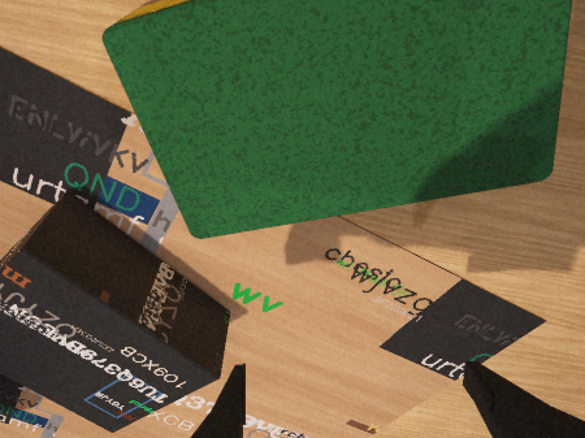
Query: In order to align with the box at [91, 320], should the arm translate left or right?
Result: Left.
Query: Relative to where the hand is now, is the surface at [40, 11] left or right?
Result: Left.
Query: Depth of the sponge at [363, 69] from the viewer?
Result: 11.2 centimetres.
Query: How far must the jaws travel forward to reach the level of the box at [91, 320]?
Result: 2.5 centimetres.
